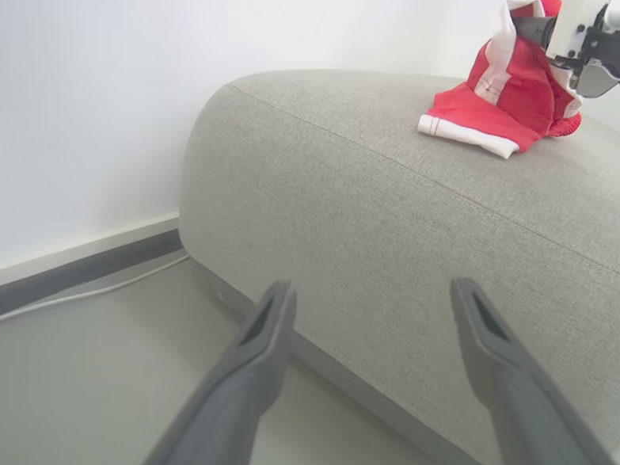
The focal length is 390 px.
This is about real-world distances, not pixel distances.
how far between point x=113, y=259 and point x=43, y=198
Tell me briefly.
The straight-line distance between point x=113, y=259 and point x=43, y=198 is 148 millimeters.
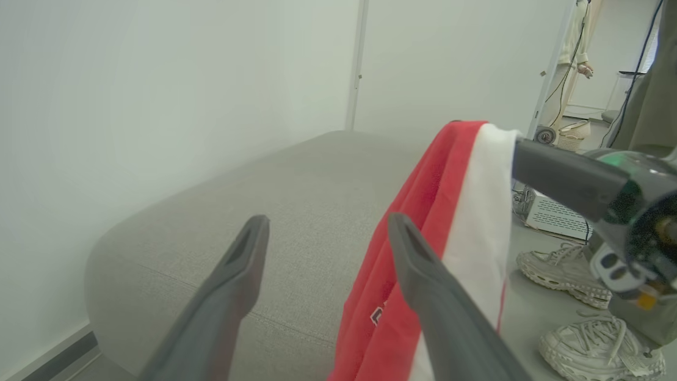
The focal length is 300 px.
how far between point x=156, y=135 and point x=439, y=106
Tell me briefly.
The straight-line distance between point x=156, y=135 and point x=439, y=106 is 1192 millimeters.
